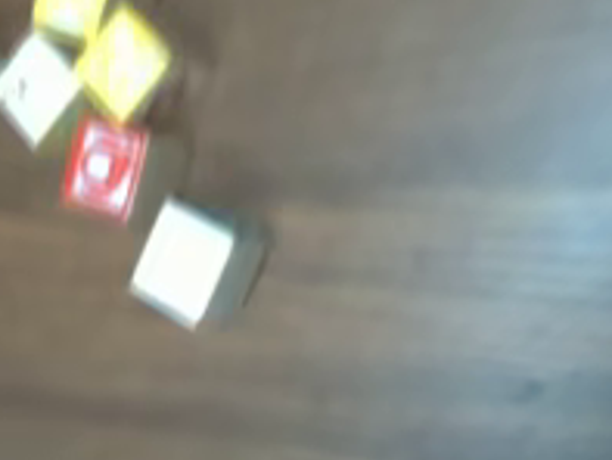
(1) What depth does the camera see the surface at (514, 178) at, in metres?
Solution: 0.325 metres
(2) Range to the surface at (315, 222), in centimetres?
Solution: 35.2 centimetres
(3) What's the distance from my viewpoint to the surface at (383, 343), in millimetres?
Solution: 343 millimetres
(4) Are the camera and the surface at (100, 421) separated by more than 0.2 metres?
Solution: yes
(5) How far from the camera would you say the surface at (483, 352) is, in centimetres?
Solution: 33.0 centimetres
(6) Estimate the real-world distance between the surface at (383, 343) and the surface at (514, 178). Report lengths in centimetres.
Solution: 7.0 centimetres
